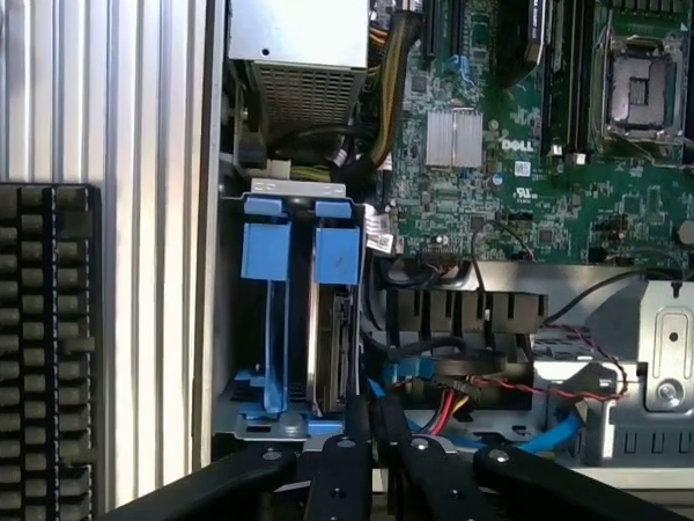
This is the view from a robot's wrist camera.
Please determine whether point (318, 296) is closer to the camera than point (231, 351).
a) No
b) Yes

b) Yes

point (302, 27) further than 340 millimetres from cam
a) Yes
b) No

b) No

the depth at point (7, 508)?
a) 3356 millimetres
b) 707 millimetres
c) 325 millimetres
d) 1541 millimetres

c) 325 millimetres

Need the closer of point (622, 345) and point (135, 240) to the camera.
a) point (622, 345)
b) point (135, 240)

a) point (622, 345)

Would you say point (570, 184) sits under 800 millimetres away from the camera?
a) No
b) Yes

b) Yes

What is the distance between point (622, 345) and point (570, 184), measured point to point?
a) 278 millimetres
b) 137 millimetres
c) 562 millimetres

b) 137 millimetres

